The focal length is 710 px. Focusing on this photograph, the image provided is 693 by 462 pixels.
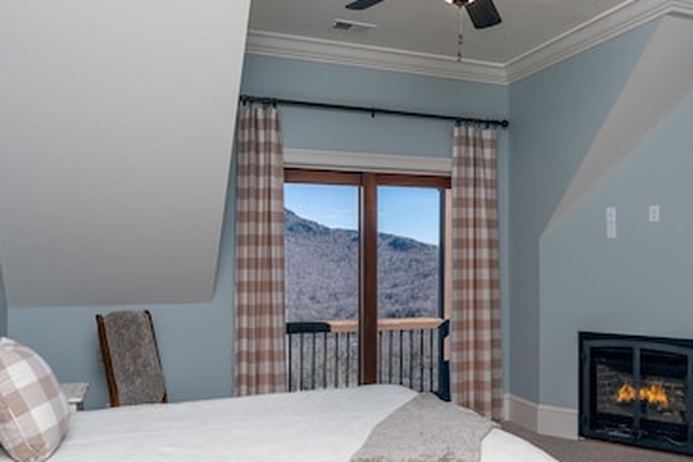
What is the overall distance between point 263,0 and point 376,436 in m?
2.80

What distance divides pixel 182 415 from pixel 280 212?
2071 millimetres

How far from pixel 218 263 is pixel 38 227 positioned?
3.68 feet

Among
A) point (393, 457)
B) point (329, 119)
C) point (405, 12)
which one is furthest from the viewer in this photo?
point (329, 119)

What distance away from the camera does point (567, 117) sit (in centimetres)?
492

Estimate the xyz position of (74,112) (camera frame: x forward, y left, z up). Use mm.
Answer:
(3610, 1284, 567)

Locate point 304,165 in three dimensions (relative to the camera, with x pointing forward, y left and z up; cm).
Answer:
(511, 28, 46)

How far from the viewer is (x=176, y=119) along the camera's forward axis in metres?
3.78

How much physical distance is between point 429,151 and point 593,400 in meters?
2.20

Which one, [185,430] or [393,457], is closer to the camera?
[393,457]

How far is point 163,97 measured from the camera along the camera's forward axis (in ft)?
12.0

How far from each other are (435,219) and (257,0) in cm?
213

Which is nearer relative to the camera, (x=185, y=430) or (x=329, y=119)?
(x=185, y=430)

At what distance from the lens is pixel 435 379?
18.1 feet

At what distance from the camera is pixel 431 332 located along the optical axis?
18.0ft

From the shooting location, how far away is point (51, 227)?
4.07 m

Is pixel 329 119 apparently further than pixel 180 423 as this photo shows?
Yes

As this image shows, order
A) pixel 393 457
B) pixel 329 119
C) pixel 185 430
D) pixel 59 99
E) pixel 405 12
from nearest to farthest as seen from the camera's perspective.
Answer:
pixel 393 457 < pixel 185 430 < pixel 59 99 < pixel 405 12 < pixel 329 119

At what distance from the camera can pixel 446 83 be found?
18.1ft

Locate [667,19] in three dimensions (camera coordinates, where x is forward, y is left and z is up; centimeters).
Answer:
(399, -188, 124)

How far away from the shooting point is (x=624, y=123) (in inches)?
180

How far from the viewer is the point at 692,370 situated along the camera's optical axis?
169 inches

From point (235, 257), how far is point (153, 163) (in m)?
1.12
